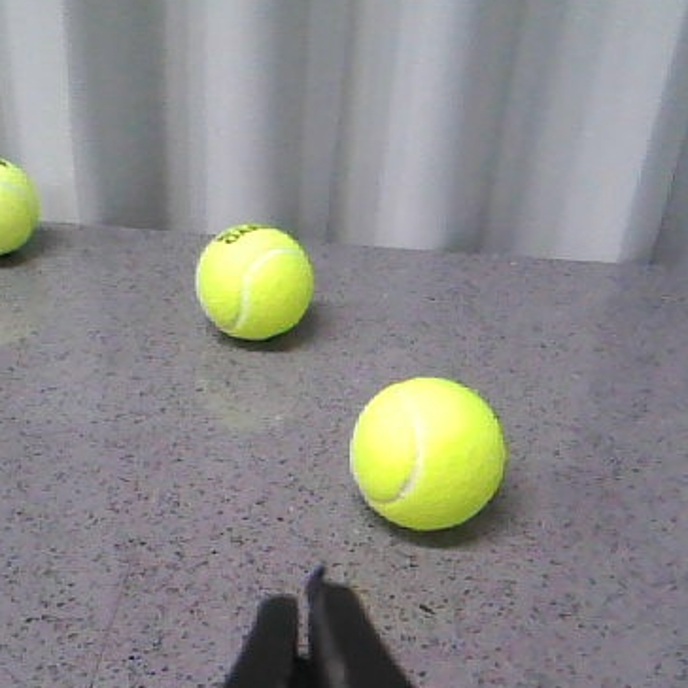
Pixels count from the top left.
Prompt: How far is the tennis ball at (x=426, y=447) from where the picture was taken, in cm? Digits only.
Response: 37.8

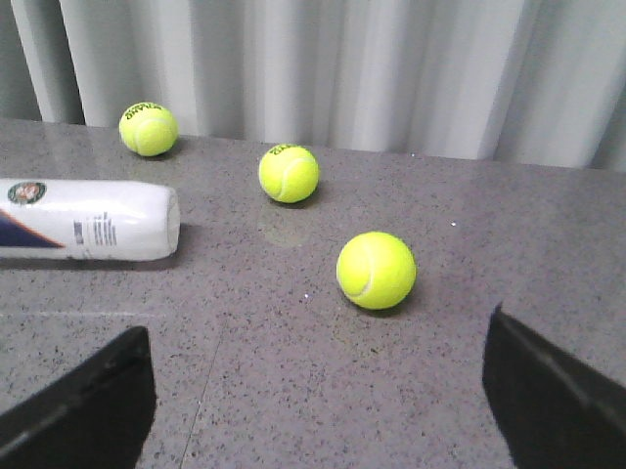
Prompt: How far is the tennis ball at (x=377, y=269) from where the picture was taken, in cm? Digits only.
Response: 38.4

